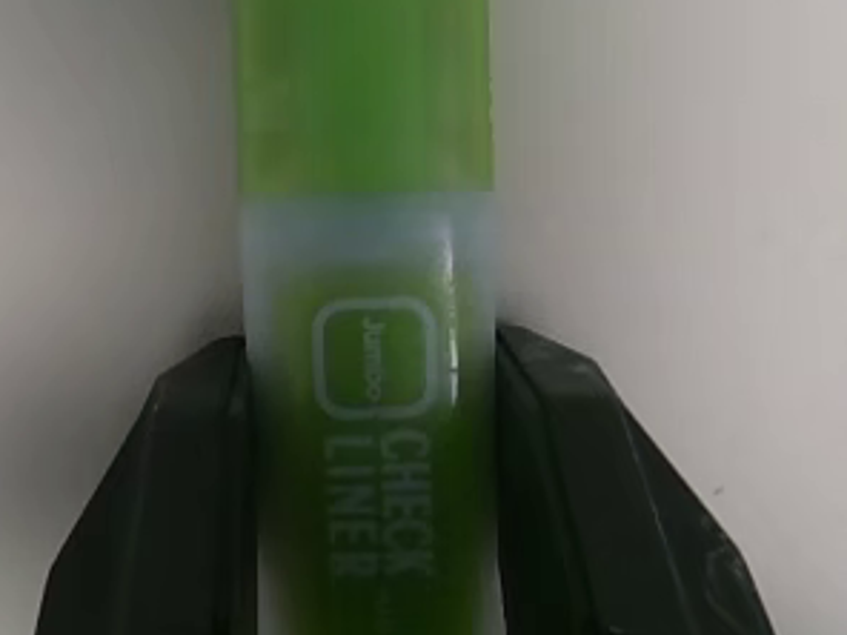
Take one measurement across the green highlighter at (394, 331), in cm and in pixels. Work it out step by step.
Real span: about 2.4 cm
Endpoints: (248, 336), (494, 328)
Apparent span = sqrt((494 - 248)^2 + (336 - 328)^2) = 246 px
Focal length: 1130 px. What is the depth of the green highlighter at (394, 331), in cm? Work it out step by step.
Depth = focal length * real span / apparent span = 1130 * 2.4 / 246 = 11.0 cm
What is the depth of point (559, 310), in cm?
12.2
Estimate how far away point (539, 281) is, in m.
0.122
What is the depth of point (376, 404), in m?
0.109
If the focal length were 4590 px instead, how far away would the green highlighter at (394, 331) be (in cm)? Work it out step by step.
Depth = focal length * real span / apparent span = 4590 * 2.4 / 246 = 44.8 cm
